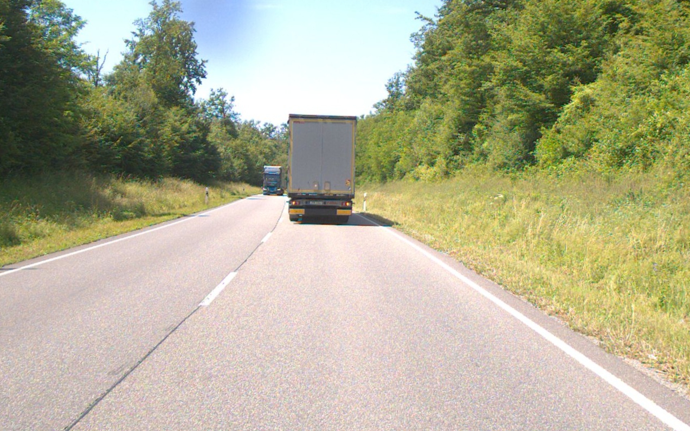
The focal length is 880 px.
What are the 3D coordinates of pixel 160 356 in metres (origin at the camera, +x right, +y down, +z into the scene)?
(-1.65, 1.20, 7.94)

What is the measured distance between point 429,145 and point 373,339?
211 ft

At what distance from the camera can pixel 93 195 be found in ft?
131

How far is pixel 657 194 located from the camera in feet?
70.5

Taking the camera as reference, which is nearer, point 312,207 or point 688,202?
point 688,202

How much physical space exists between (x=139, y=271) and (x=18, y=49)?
23.4m

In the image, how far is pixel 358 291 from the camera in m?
12.7

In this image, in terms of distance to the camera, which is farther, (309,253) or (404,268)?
(309,253)

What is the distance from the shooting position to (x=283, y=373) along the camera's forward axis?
7244 millimetres

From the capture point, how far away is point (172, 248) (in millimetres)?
20751

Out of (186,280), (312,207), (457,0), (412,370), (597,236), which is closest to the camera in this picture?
(412,370)

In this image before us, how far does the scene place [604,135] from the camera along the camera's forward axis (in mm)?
30698

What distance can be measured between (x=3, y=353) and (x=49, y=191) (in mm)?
29522

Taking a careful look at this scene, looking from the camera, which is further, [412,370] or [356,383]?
[412,370]

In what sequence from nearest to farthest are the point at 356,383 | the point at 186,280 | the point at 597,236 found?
the point at 356,383
the point at 186,280
the point at 597,236

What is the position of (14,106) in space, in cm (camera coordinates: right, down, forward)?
(-1253, -395, 3351)

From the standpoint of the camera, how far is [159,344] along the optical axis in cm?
849

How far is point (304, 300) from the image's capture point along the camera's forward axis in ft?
38.3

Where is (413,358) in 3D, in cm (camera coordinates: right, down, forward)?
(62, 123, 790)

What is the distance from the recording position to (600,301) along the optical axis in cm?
1161

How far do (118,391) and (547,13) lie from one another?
125 ft

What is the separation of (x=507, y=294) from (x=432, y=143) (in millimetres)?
61579

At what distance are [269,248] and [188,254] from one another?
2.32 m
